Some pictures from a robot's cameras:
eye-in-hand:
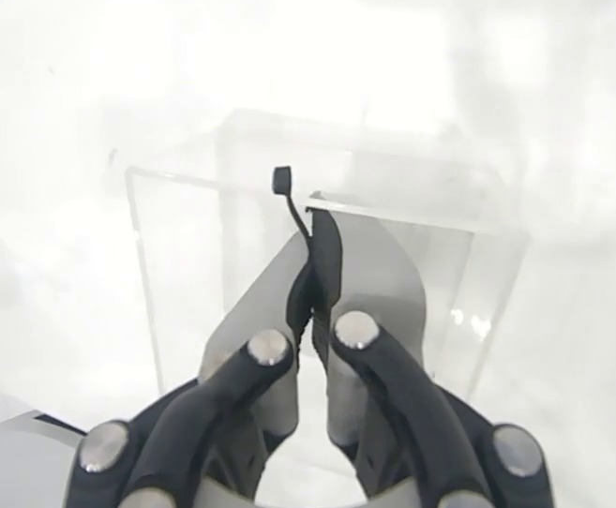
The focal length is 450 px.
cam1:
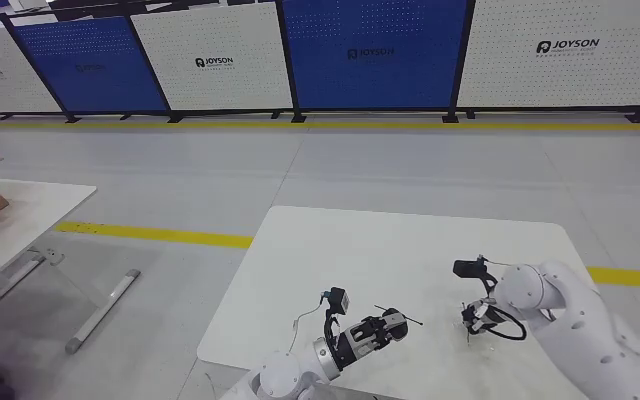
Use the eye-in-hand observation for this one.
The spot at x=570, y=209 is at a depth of 116 millimeters.
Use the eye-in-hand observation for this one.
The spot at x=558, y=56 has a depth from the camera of 99 millimeters.
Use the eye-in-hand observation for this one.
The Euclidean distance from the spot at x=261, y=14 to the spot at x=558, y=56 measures 78 millimeters.
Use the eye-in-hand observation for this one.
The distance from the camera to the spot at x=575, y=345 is 135 millimeters.
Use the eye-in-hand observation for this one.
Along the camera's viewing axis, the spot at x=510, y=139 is 111 millimeters out.
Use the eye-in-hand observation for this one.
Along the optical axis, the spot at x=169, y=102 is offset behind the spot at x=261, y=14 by 21 millimeters.
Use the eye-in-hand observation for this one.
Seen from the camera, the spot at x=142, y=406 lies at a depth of 224 millimeters.
